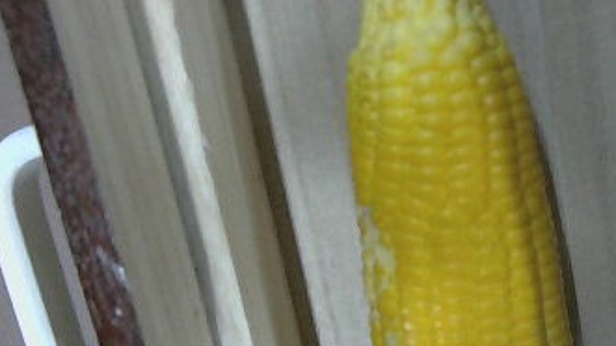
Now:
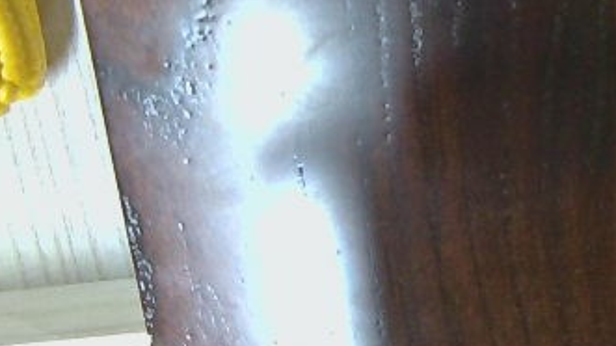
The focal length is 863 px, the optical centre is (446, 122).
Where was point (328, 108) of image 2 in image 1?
out of view
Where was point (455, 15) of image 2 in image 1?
out of view
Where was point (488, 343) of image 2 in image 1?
out of view
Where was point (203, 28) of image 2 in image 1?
out of view
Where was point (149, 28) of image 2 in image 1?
out of view
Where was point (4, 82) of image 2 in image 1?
out of view
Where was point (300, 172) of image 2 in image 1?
out of view
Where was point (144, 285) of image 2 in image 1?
out of view
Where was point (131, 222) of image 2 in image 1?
out of view
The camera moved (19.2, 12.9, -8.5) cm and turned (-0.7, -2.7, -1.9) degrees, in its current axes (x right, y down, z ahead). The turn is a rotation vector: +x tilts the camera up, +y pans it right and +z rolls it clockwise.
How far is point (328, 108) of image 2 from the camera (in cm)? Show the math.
In image 1: out of view, so can't triangulate
Depth ~ 24.4 cm
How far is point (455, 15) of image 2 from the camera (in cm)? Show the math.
In image 1: out of view, so can't triangulate
Depth ~ 23.7 cm
